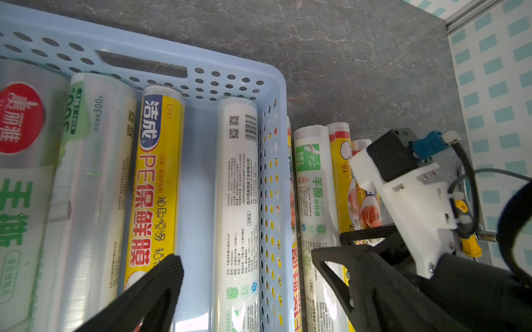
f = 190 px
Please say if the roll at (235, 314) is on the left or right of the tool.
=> Left
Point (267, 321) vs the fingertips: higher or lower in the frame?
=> Lower
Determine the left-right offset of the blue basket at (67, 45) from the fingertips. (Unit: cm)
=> Left: 15.3 centimetres
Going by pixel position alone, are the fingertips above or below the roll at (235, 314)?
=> Above
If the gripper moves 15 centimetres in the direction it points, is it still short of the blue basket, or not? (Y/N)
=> N
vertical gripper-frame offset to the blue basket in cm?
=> Up: 9.8 centimetres
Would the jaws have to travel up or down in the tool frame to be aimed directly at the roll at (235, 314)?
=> Down
